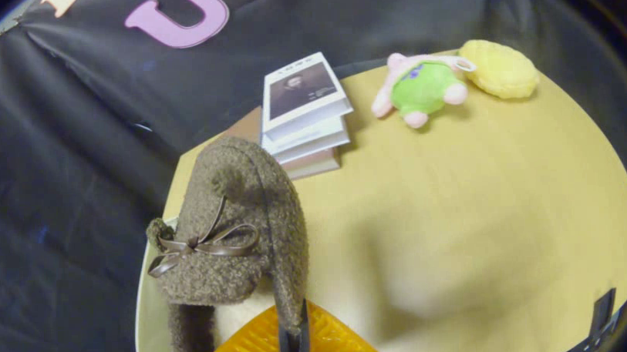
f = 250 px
Has the orange sole at (328, 347) got more than 20 cm of space between it and the camera? Nope.
How far into the scene is the spot at pixel (148, 186), counting from the camera, in centimeters? Roughly is fine. 85
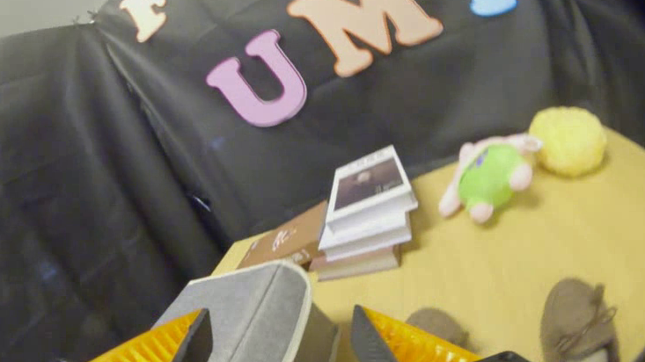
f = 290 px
Has the grey storage box at (260, 353) got more than 15 cm of space between it and the camera? Yep.
How far into the scene is the green plush toy at (490, 177), counting from the camera, in centimeters? Roughly is fine. 44
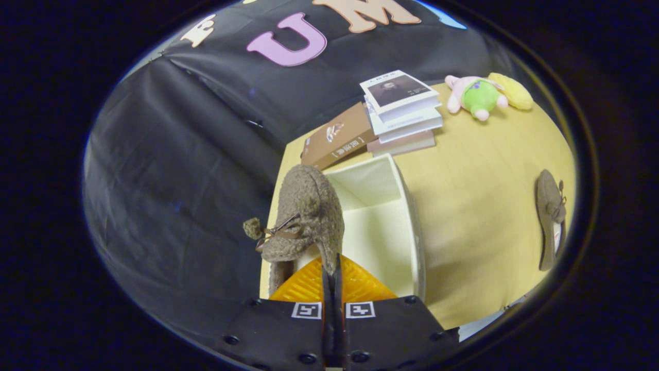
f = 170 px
Has the spot at pixel (210, 222) got more than 80 cm of space between it and the camera? Nope.
How far into the scene is the spot at pixel (252, 284), counting from the camera, in centimeters? Roughly is fine. 60
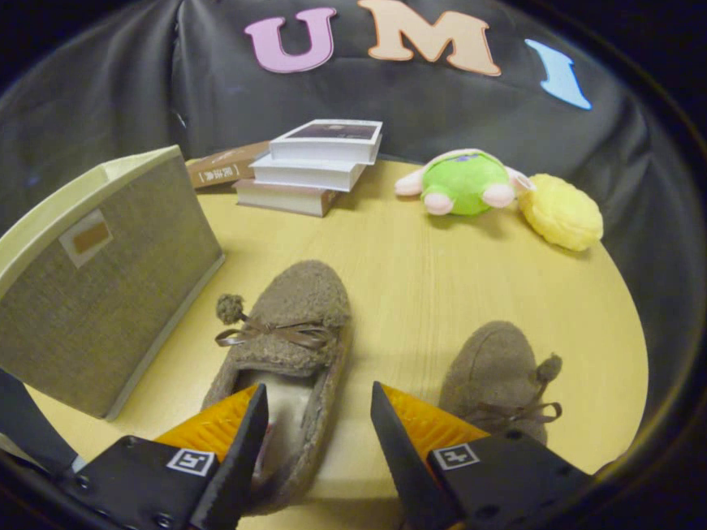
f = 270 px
Has the grey fabric storage box at (101, 280) got more than 30 cm of space between it and the camera? Nope.
How far into the scene is the spot at pixel (275, 270), counting from the camera, in centimeters? Roughly is fine. 30
